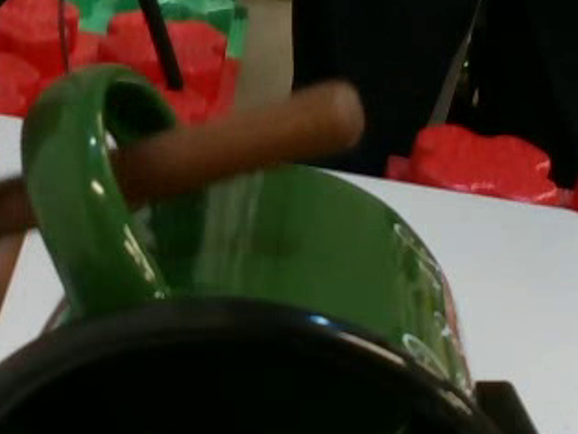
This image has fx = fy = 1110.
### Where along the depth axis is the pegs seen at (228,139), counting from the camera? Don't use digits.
six inches

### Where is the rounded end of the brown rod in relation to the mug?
Sticking out through the mug's handle

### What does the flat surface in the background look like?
It is a plain white surface, like a tabletop.

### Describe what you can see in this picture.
A shiny green mug fills much of the view, with a brown rod passing through its handle and a dark rounded edge in front. Behind it is a white surface with bright red, lumpy objects around its edge. A dark area and a patch of green are visible at the top.

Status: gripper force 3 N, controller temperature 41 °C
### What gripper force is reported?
3 N

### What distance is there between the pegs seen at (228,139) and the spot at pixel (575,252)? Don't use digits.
twenty-five inches

